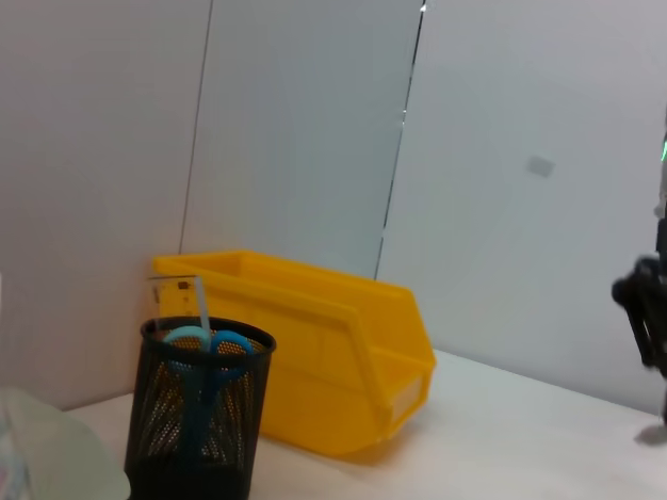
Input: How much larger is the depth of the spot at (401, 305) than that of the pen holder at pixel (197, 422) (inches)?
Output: 8.5
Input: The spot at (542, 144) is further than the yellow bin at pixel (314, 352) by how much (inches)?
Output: 13.5
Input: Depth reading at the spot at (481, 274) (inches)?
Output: 34.2
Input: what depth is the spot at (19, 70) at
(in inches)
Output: 16.4
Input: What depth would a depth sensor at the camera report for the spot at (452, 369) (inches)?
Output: 31.7
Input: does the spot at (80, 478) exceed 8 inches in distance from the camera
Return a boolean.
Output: True
